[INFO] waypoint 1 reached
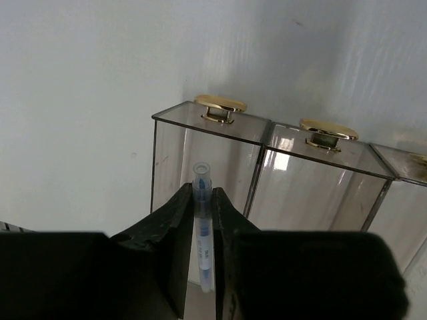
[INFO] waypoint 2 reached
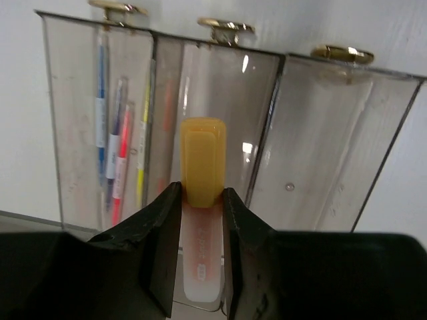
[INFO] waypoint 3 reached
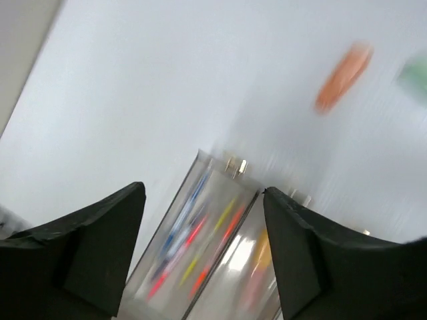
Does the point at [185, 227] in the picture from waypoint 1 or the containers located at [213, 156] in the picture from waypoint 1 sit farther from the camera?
It would be the containers located at [213, 156] in the picture from waypoint 1.
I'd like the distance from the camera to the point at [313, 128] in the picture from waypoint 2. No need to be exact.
It's about 224 millimetres away.
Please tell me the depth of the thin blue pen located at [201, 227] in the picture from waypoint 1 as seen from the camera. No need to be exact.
Estimated at 140 millimetres.
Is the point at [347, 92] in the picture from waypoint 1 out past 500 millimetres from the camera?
No
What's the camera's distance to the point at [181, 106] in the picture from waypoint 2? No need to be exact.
About 237 millimetres from the camera.
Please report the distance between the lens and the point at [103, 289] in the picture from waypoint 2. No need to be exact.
Its depth is about 49 millimetres.
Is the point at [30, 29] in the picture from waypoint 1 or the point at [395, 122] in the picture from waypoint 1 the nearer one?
The point at [395, 122] in the picture from waypoint 1, by the look of it.
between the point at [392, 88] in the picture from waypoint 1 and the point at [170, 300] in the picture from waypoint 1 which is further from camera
The point at [392, 88] in the picture from waypoint 1, I'd say.
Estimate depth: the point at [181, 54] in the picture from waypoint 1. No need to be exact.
223 millimetres or so.
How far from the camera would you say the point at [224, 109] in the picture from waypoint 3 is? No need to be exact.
Roughly 352 millimetres from the viewpoint.
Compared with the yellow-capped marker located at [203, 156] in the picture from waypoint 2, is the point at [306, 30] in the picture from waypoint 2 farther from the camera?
Yes
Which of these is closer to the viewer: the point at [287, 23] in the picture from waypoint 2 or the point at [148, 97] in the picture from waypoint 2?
The point at [287, 23] in the picture from waypoint 2.
